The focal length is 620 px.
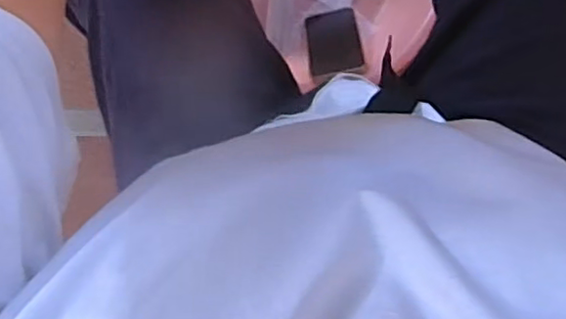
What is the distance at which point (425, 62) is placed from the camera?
0.515 metres

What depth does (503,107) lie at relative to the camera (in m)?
0.454

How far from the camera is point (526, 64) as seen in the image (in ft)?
1.427

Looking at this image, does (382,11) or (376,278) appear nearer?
(376,278)

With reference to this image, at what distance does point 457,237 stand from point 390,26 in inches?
25.90

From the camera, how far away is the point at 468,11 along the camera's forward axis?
1.572ft

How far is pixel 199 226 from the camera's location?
0.244 meters

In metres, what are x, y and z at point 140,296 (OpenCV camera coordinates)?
(-0.047, 0.044, 0.204)

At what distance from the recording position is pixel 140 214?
0.247 m

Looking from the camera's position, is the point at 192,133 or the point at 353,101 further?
the point at 192,133

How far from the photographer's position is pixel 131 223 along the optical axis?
240 mm

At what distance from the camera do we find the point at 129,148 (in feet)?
1.683

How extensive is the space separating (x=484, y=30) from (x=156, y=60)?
256 millimetres

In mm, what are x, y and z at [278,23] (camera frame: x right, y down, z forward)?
(-7, -192, 866)

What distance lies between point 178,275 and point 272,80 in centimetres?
36.2

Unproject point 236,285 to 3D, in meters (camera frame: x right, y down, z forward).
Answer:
(-0.016, 0.043, 0.217)

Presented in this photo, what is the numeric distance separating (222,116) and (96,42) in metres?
0.125

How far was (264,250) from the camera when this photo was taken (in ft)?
0.769

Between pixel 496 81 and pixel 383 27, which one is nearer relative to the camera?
pixel 496 81

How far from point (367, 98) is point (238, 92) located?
128 mm

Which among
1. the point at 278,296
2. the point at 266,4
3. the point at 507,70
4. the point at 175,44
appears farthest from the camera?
the point at 266,4

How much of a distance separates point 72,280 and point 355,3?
2.466 feet

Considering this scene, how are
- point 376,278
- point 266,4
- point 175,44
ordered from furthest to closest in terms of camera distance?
point 266,4
point 175,44
point 376,278
